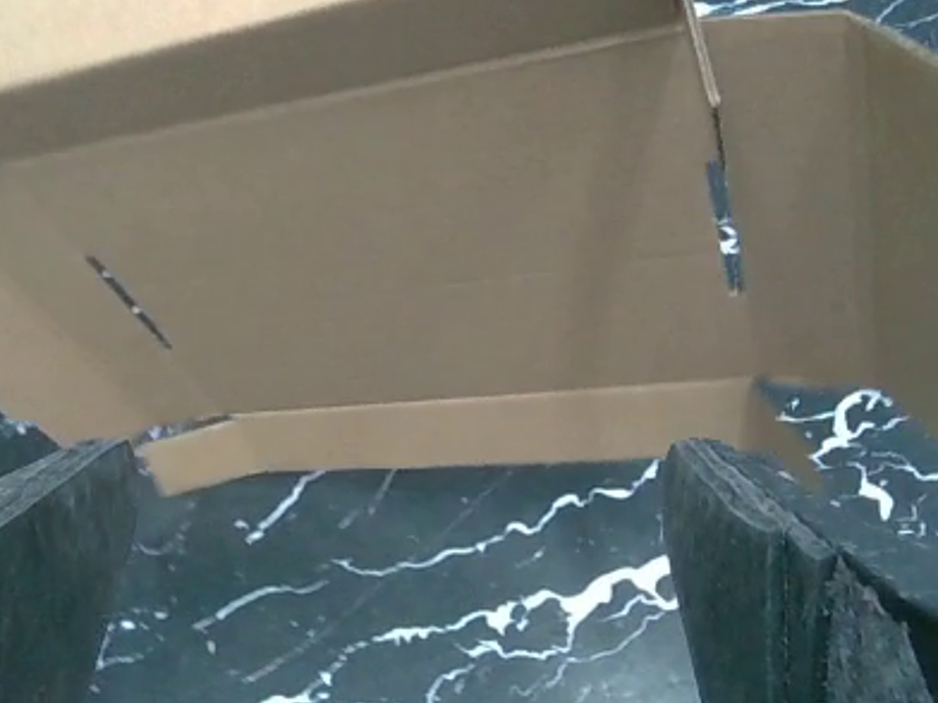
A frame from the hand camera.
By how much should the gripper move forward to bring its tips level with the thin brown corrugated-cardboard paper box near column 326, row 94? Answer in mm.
Looks like 113 mm.
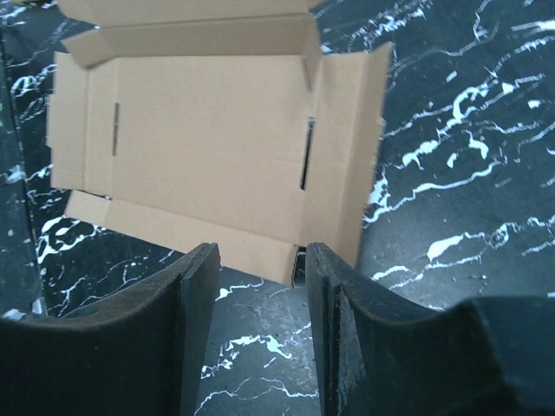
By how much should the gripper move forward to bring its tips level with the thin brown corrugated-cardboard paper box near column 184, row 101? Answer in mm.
Looks like 165 mm.
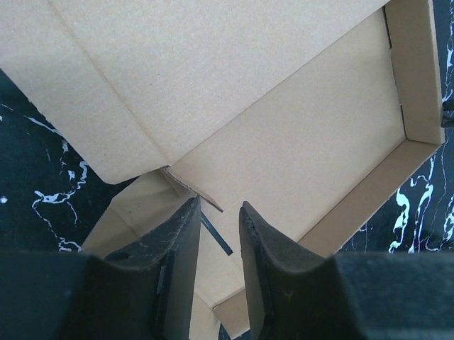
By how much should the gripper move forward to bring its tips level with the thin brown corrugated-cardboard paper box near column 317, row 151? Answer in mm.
Looks like 66 mm.
